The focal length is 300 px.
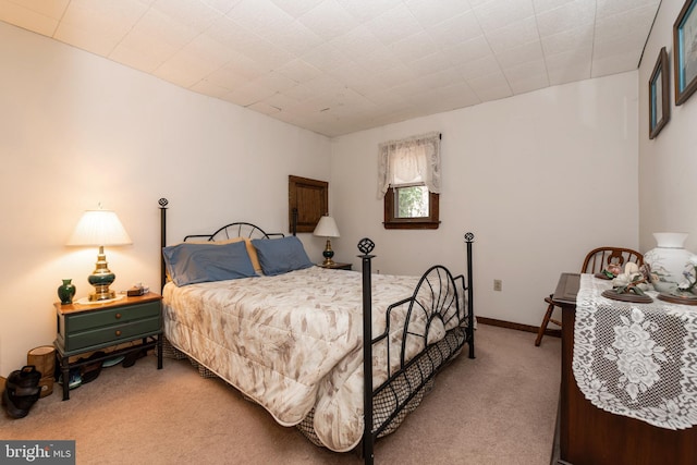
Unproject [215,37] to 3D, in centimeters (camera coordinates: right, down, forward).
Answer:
(-102, -149, 233)

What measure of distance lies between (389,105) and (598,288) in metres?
2.90

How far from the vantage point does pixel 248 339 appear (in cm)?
182

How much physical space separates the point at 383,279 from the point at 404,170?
2.00 meters

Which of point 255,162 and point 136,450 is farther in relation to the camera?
point 255,162

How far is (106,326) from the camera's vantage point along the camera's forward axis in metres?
2.20

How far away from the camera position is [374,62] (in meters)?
2.71

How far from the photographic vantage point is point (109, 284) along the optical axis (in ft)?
7.81

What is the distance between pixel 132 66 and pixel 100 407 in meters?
2.74

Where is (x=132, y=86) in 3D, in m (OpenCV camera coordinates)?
(-1.95, -1.32, 2.75)

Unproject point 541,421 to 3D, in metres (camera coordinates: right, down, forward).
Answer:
(1.12, 1.10, 1.76)

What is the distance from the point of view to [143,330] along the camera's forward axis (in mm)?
2379

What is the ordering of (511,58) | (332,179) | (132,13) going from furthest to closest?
1. (332,179)
2. (511,58)
3. (132,13)

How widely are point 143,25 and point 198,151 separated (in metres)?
1.21

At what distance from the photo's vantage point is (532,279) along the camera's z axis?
10.7 ft

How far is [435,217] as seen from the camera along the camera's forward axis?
152 inches

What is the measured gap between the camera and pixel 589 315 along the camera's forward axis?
1148 mm

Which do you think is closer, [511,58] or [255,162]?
[511,58]

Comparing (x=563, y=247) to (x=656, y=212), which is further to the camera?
(x=563, y=247)

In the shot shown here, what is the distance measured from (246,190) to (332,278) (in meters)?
1.66

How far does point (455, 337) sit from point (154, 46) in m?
3.38

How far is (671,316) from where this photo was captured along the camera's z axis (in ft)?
3.34

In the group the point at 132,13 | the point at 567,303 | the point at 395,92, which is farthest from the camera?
the point at 395,92
